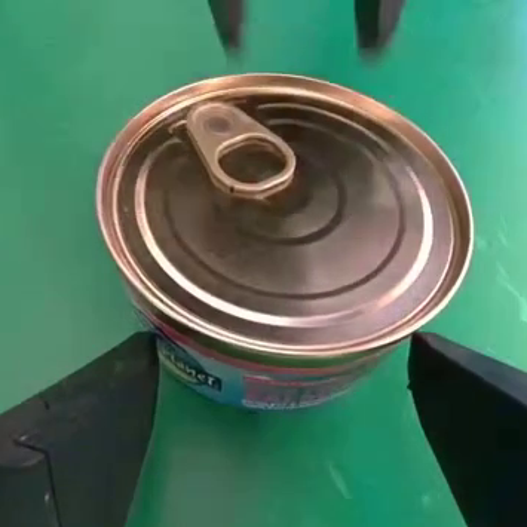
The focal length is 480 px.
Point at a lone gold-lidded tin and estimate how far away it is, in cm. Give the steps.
Position in the image: (282, 245)
Opposite edges: (133, 302), (443, 152)
Size in the image = √((443 - 133)² + (302 - 152)²) = 344 px
Actual size ≈ 7.7 cm
Depth = focal length × actual size / size in the image = 480 × 7.7 / 344 = 10.7 cm
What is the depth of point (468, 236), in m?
0.099
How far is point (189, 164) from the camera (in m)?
0.108
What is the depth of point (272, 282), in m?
0.095
